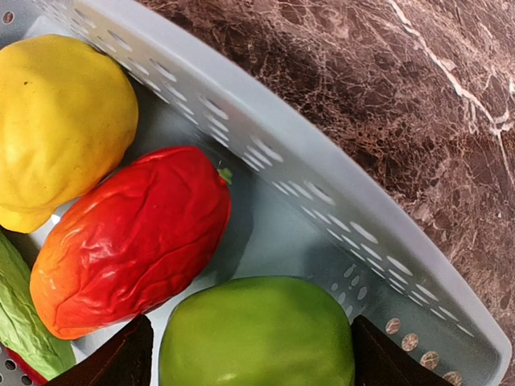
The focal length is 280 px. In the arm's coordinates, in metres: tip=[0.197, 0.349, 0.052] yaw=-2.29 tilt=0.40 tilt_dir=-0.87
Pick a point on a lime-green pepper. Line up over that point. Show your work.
Lime-green pepper: pixel (257, 333)
Going straight down, the gripper lands at: (251, 333)
Offset right in the image ~ 0.002 m
Offset up in the image ~ 0.013 m
Image right, in the arm's axes = (cos(yaw), sin(yaw)) = (cos(-2.29), sin(-2.29)) = (-0.659, -0.752)
Image up, in the arm's axes = (-sin(yaw), cos(yaw)) = (0.752, -0.659)
Move = offset right * image right + offset up * image up = 0.002 * (-0.659, -0.752) + 0.013 * (0.752, -0.659) = (0.008, -0.010) m
Target = tip + move = (0.197, 0.349) + (0.008, -0.010) = (0.205, 0.339) m
Length of the move = sqrt(0.008**2 + (-0.010)**2) = 0.013 m
Already lined up (within 0.02 m)? 0.013 < 0.02, so yes
